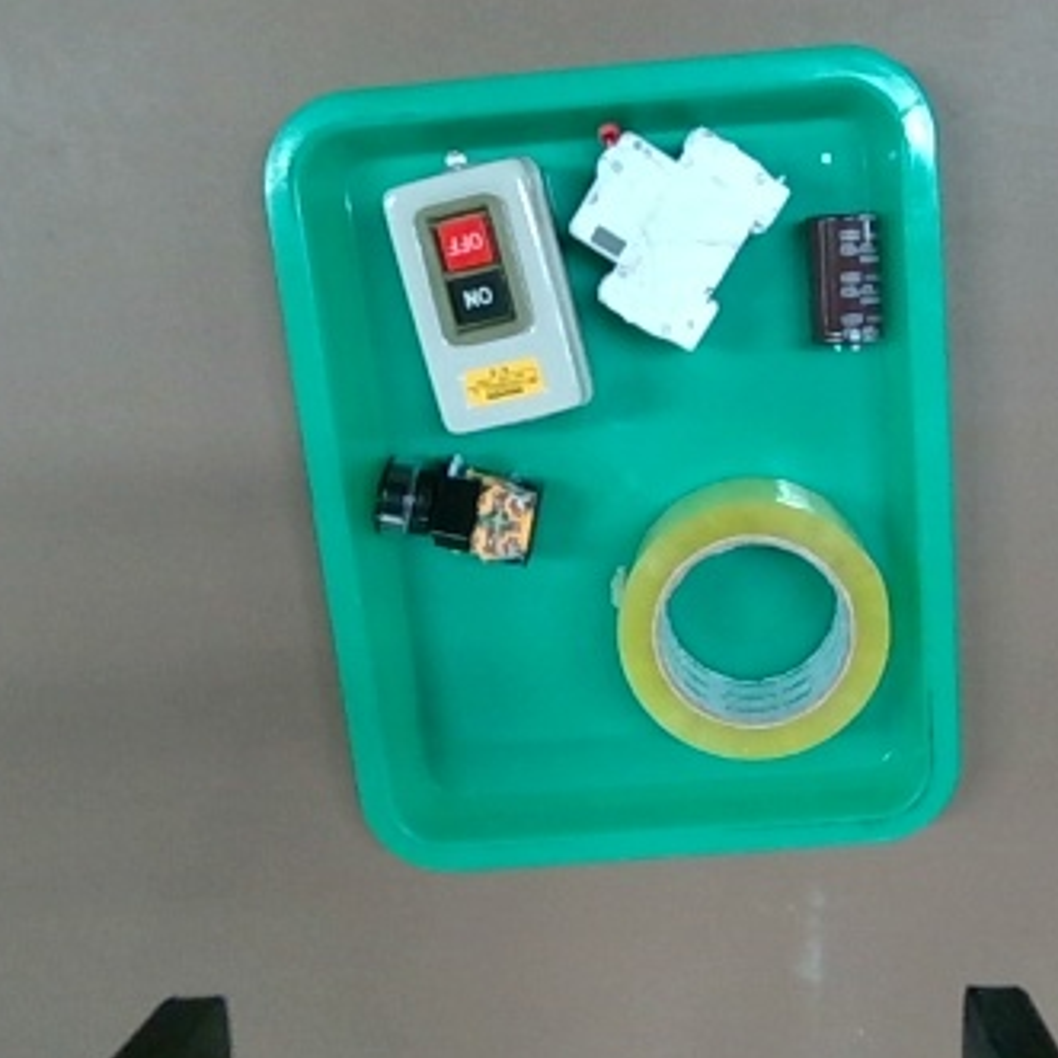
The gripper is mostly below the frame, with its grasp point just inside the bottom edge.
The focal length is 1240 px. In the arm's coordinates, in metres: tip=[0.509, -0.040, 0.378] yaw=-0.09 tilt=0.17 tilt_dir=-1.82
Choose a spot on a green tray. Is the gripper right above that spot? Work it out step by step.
Green tray: pixel (503, 743)
Going straight down, the gripper lands at: (681, 462)
Offset right in the picture ≈ -0.085 m
Offset up in the picture ≈ -0.129 m
Picture right, in the arm's axes = (cos(yaw), sin(yaw)) = (cos(-0.09), sin(-0.09)) = (0.996, -0.090)
Picture up, in the arm's axes = (-sin(yaw), cos(yaw)) = (0.090, 0.996)
Move = offset right · picture right + offset up · picture up = -0.085 · (0.996, -0.090) + (-0.129) · (0.090, 0.996) = (-0.096, -0.121) m
Target = tip + move = (0.509, -0.040) + (-0.096, -0.121) = (0.413, -0.161) m
Length of the move = √((-0.096)² + (-0.121)²) = 0.154 m
Lined up (within 0.02 m)? 0.154 ≥ 0.02, so no
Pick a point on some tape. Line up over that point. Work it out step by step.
Tape: pixel (787, 711)
Going straight down, the gripper lands at: (681, 462)
Offset right in the picture ≈ 0.043 m
Offset up in the picture ≈ -0.100 m
Picture right, in the arm's axes = (cos(yaw), sin(yaw)) = (cos(-0.09), sin(-0.09)) = (0.996, -0.090)
Picture up, in the arm's axes = (-sin(yaw), cos(yaw)) = (0.090, 0.996)
Move = offset right · picture right + offset up · picture up = 0.043 · (0.996, -0.090) + (-0.100) · (0.090, 0.996) = (0.034, -0.103) m
Target = tip + move = (0.509, -0.040) + (0.034, -0.103) = (0.543, -0.143) m
Length of the move = √(0.034² + (-0.103)²) = 0.108 m
Lined up already (within 0.02 m)? 0.108 ≥ 0.02, so no
